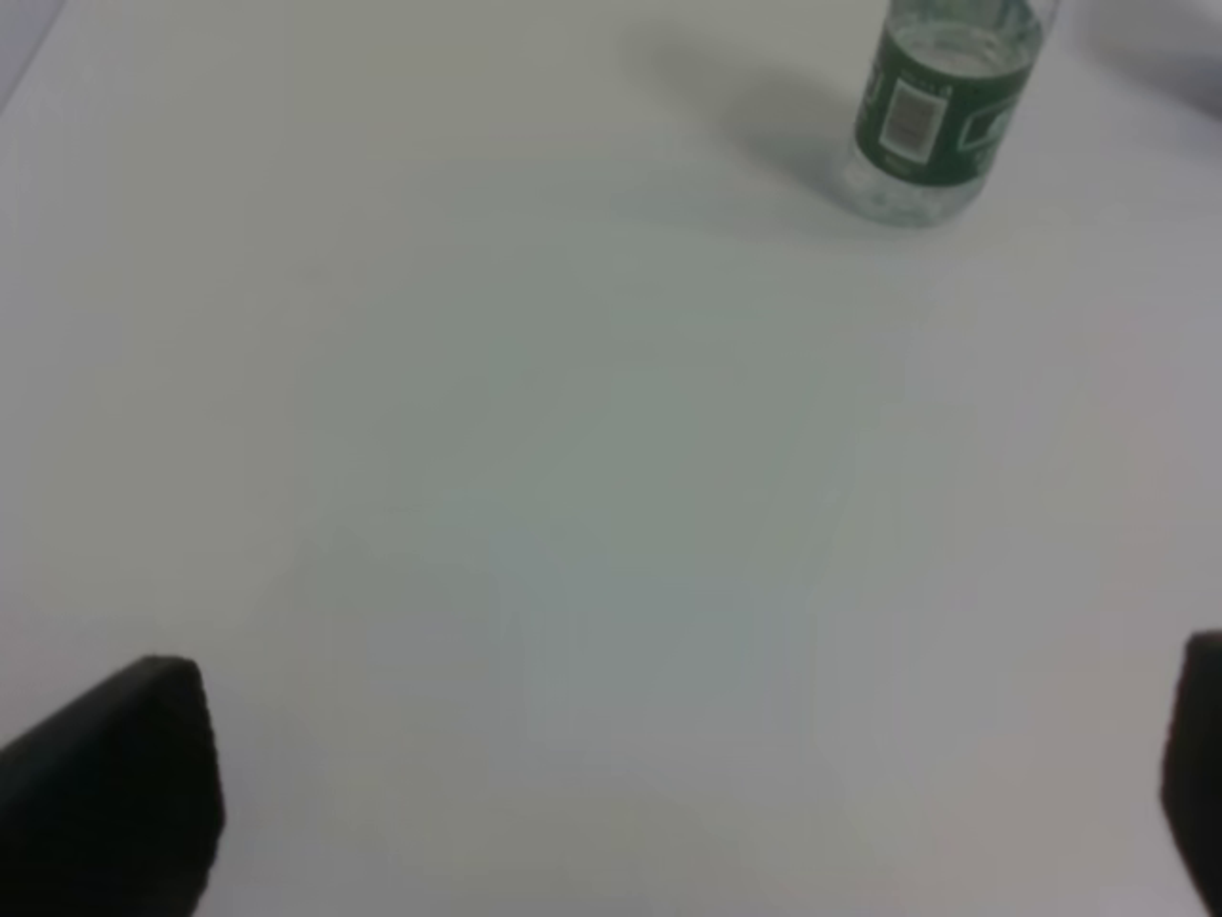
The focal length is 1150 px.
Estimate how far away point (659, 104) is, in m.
0.520
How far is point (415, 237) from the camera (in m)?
0.461
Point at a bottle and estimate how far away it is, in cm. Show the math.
Position in the image: (957, 58)
Edge pixels: (869, 82), (1009, 122)
Apparent span = sqrt((1009 - 869)^2 + (122 - 82)^2) = 146 px
Real span ≈ 5.4 cm
Depth = focal length * real span / apparent span = 1150 * 5.4 / 146 = 42.5 cm
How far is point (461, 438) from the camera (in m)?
0.404
